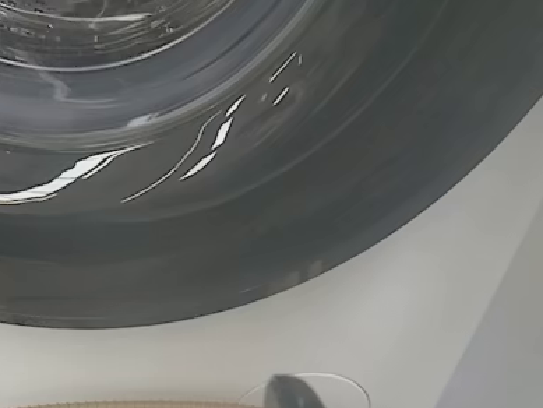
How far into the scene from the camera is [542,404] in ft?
2.218

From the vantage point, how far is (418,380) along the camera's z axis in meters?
0.508

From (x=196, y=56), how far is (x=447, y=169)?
5.33 inches

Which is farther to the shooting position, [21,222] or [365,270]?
[365,270]

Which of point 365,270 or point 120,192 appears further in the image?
point 365,270

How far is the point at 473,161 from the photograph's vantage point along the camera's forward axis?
34.6 centimetres

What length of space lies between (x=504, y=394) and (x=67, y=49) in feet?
1.708

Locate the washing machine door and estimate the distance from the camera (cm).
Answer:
(80, 173), 34.7 cm

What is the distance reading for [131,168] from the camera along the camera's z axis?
1.142 feet

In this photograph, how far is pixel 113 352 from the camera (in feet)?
1.461

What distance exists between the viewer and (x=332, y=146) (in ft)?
1.108

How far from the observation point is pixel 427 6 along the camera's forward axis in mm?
309

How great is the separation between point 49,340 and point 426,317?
0.813ft

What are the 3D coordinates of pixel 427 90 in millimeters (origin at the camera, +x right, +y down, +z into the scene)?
(67, -48, 324)

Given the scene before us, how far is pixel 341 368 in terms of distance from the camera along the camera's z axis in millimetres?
490

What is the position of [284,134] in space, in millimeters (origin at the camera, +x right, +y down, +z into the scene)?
(5, -32, 339)

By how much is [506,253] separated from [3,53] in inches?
12.49
